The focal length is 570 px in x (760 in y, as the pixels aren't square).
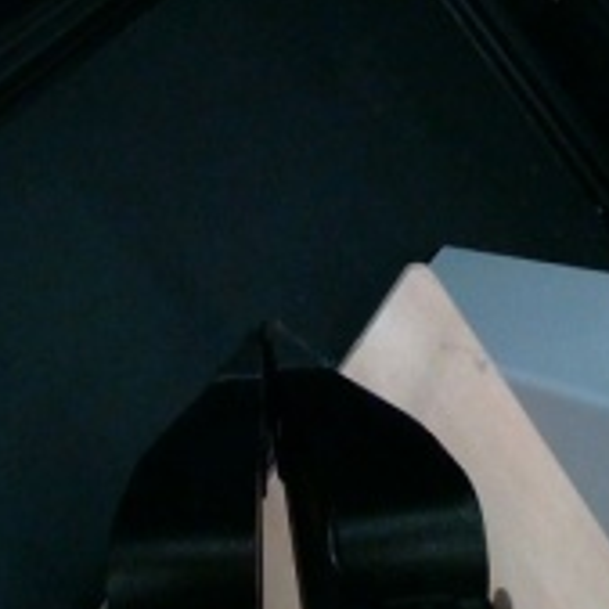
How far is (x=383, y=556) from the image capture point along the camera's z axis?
0.241 feet

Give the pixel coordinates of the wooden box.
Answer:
(513, 495)

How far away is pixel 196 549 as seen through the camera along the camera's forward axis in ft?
0.233

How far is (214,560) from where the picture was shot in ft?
0.232

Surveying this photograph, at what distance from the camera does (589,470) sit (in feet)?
0.752

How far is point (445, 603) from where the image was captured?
75mm
